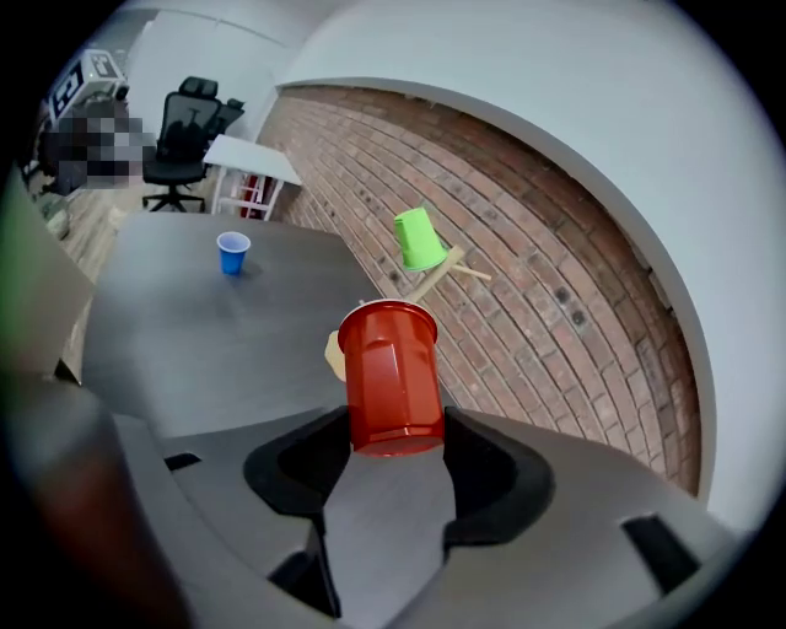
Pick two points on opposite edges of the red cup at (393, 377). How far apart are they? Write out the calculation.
Real span ≈ 4.7 cm
Edge pixels: (347, 381), (436, 374)
Apparent span = sqrt((436 - 347)^2 + (381 - 374)^2) = 89 px
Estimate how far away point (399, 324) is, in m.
0.10
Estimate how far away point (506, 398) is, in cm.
49.2
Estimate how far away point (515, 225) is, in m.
0.43
